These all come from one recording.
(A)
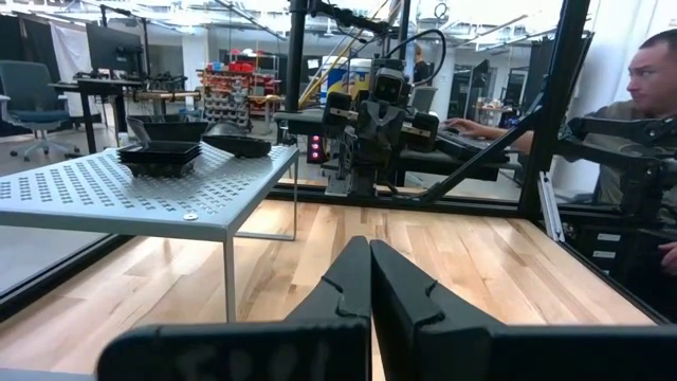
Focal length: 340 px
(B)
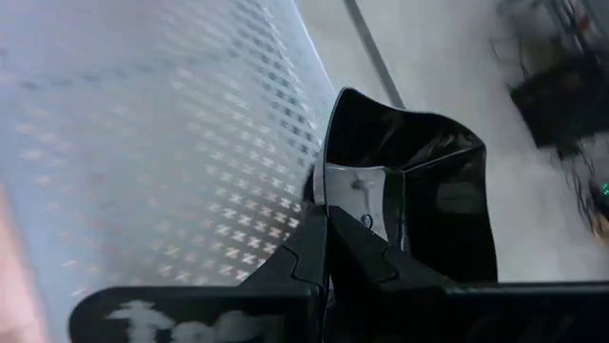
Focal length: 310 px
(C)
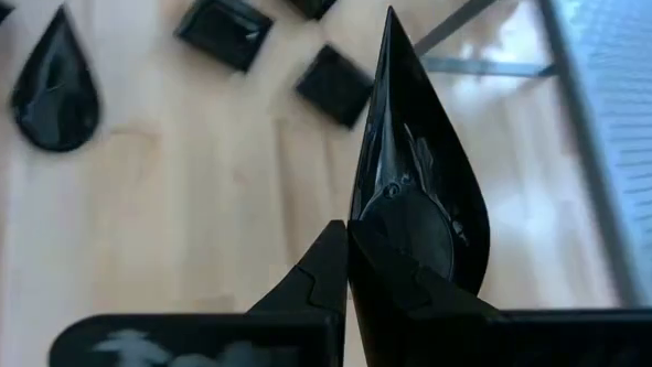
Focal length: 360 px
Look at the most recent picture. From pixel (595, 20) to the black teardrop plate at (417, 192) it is 0.218 m.
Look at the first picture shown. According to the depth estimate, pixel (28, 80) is 3.138 m from the camera.
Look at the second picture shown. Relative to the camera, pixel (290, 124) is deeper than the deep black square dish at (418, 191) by 0.265 m.
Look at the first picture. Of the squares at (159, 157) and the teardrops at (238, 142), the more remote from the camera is the teardrops.
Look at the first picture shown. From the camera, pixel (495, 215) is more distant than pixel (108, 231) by 0.556 m.
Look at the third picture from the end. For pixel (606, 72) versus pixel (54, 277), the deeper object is pixel (606, 72).
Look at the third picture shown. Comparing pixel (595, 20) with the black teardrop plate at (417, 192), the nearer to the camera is the black teardrop plate at (417, 192).
